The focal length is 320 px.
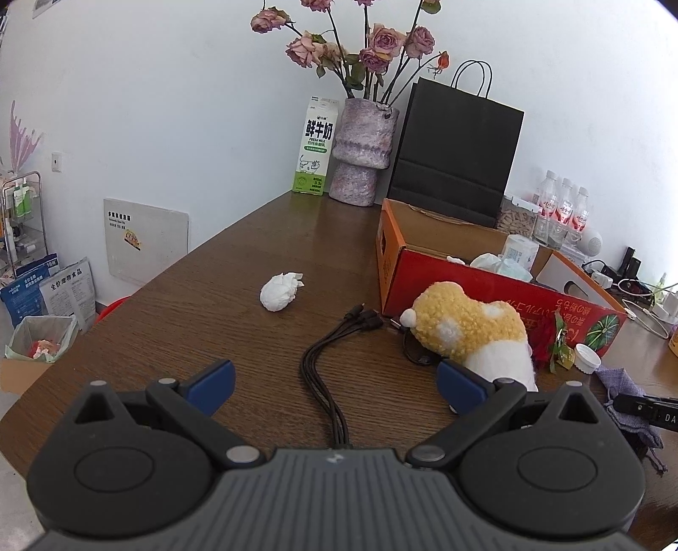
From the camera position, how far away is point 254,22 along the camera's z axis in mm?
460

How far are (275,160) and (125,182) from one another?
578 mm

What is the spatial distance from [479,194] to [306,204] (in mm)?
377

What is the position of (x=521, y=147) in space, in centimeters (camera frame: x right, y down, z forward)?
(47.5, -35.0, 65.7)

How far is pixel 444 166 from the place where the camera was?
2.044ft

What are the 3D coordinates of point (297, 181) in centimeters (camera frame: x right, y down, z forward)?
(-9.0, -23.5, 69.9)

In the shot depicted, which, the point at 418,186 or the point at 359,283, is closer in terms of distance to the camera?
the point at 359,283

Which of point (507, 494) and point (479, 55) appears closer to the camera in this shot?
point (507, 494)

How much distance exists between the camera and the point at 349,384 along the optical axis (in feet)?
0.702

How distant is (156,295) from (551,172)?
0.857 m

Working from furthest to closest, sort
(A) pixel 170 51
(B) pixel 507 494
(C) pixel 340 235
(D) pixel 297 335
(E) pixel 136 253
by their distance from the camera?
(E) pixel 136 253, (A) pixel 170 51, (C) pixel 340 235, (D) pixel 297 335, (B) pixel 507 494

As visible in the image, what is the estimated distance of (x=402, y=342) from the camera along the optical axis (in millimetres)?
267

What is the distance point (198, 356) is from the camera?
0.206 metres

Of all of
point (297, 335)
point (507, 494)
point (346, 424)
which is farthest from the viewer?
point (297, 335)

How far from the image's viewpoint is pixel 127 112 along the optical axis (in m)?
0.768

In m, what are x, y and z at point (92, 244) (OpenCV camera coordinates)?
(-1.011, -0.162, 1.016)

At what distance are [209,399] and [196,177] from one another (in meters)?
0.894

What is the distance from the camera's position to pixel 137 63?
2.262ft

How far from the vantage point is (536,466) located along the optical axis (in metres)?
0.046

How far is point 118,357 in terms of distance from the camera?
0.597ft

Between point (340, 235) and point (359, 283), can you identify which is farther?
point (340, 235)

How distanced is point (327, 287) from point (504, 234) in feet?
1.074

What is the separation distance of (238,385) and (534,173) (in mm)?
838
